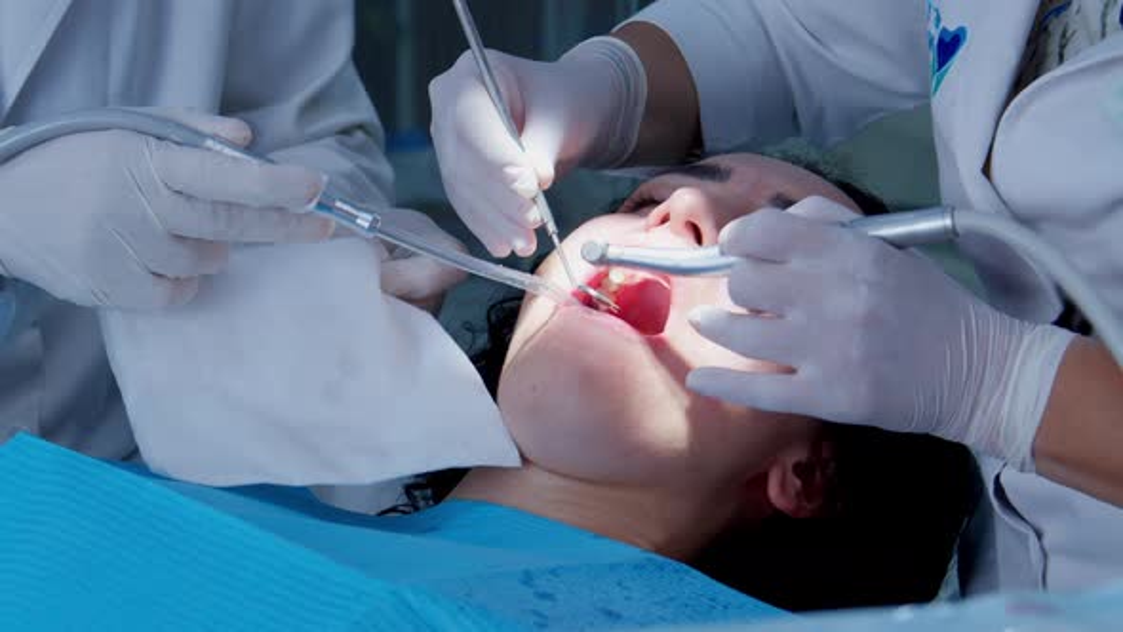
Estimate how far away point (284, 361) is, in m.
0.98
